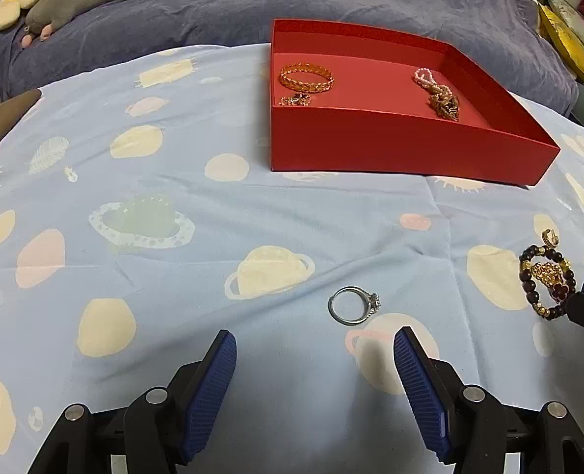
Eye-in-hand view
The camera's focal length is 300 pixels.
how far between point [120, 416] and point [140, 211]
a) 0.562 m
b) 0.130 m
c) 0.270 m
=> b) 0.130 m
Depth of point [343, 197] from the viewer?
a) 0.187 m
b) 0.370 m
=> a) 0.187 m
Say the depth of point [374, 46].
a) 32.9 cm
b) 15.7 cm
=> a) 32.9 cm
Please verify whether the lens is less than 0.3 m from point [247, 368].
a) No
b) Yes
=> b) Yes
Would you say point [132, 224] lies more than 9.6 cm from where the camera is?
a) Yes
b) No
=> a) Yes
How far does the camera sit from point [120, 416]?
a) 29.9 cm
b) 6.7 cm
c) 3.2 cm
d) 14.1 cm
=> b) 6.7 cm
